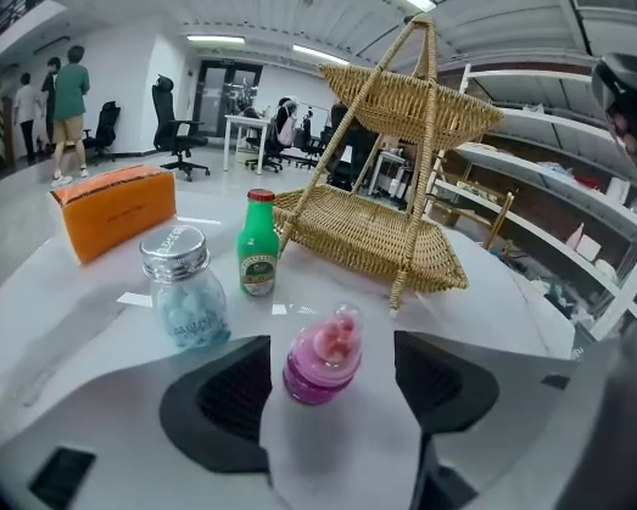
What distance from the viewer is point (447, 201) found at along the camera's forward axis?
49.24 inches

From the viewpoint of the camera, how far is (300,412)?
0.304 ft

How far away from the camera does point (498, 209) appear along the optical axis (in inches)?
40.60

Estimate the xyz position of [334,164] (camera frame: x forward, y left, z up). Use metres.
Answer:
(1.682, -0.148, 0.891)

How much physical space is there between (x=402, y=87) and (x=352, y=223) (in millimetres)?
218

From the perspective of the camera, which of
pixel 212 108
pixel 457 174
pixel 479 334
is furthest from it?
pixel 212 108

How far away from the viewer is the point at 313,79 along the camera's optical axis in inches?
149.05

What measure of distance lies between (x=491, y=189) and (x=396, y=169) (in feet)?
6.248

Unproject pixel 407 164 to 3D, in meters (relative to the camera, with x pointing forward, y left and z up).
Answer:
(2.498, -1.391, 1.420)

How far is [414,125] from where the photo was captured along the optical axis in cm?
16.7

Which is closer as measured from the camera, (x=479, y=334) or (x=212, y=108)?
(x=479, y=334)

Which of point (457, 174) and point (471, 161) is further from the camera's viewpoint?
point (457, 174)

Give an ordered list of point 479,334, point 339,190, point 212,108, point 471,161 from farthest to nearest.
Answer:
point 212,108, point 471,161, point 339,190, point 479,334

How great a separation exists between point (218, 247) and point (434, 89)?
0.281m

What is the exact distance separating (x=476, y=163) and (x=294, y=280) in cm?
255.5

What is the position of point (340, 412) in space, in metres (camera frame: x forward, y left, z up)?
(0.095, -0.012, -0.098)

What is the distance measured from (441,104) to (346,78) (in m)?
0.102

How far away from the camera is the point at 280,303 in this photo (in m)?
0.163

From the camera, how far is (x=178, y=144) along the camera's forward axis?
1484 millimetres

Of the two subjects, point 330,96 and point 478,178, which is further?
point 330,96

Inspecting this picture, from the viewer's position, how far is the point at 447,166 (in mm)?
2007

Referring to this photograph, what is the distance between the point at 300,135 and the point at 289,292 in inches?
165.35

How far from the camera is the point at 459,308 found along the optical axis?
0.661ft
